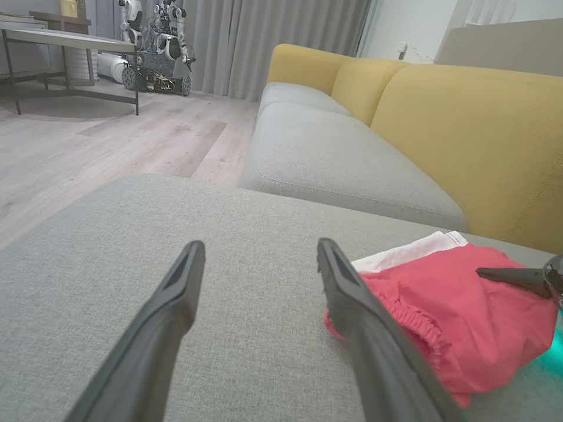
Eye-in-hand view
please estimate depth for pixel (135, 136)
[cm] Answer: about 166.2 cm
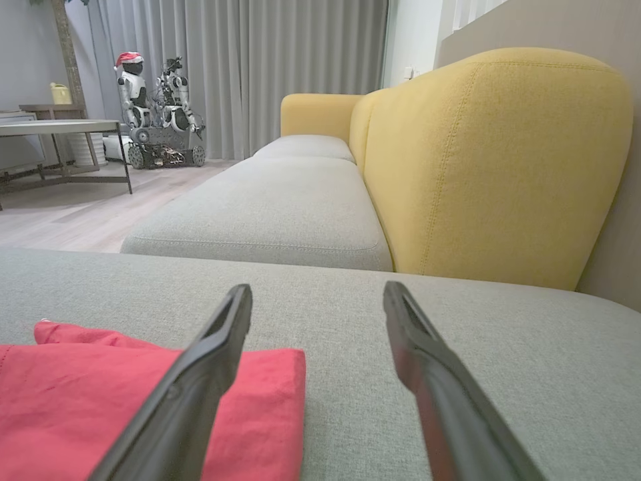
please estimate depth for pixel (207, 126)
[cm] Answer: about 366.5 cm
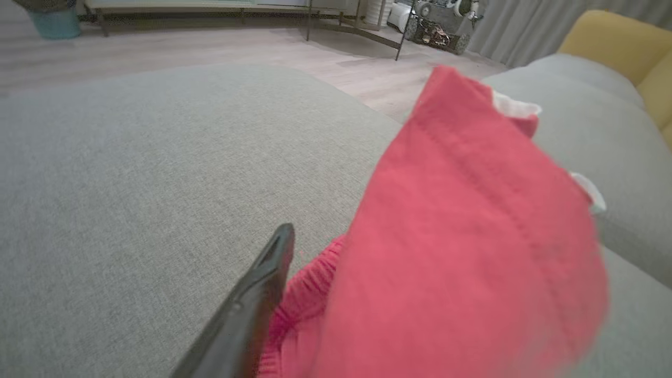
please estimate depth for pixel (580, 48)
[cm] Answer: about 187.2 cm
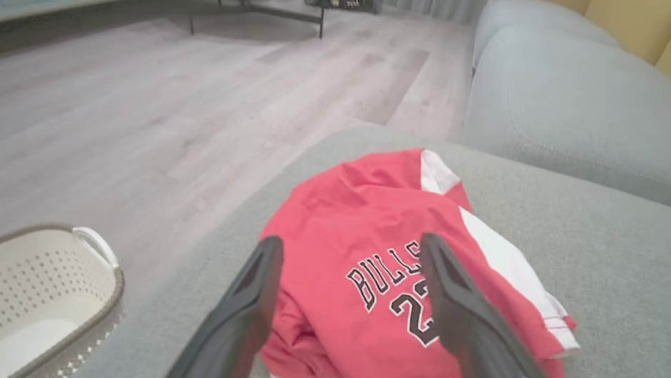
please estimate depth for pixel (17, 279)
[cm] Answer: about 52.7 cm
